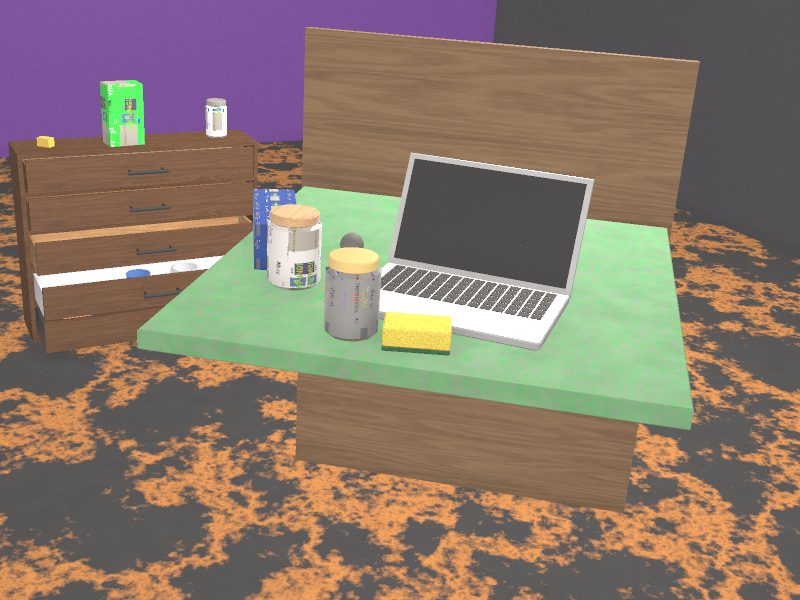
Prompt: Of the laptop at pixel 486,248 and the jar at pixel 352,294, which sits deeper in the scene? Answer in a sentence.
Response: I'd go with the laptop.

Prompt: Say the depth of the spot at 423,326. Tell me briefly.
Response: Estimated at 4.3 ft.

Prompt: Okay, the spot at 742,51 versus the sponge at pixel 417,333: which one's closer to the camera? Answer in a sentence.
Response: The sponge at pixel 417,333 is closest.

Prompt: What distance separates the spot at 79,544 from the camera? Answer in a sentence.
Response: Its depth is about 6.5 ft.

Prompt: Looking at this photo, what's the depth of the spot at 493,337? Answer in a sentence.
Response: It's about 4.5 ft away.

